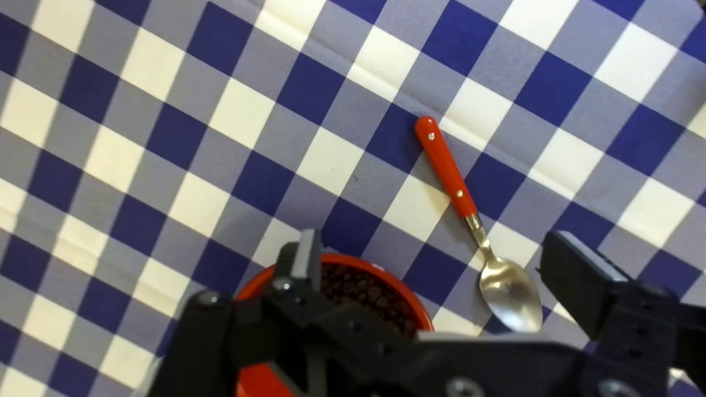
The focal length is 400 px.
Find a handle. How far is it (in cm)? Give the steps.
Position in the image: (427, 131)
Edges: (420, 117), (469, 215)
Span in the image = sqrt((469 - 420)^2 + (215 - 117)^2) = 110 px
True span: about 8.9 cm
Distance = focal length * true span / span in the image = 400 * 8.9 / 110 = 32.4 cm
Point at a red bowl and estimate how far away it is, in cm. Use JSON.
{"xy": [263, 381], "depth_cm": 34.8}
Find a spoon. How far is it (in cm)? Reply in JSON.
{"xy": [508, 288], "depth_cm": 34.3}
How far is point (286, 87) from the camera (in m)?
0.332
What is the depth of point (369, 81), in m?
0.326
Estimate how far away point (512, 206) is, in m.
0.334
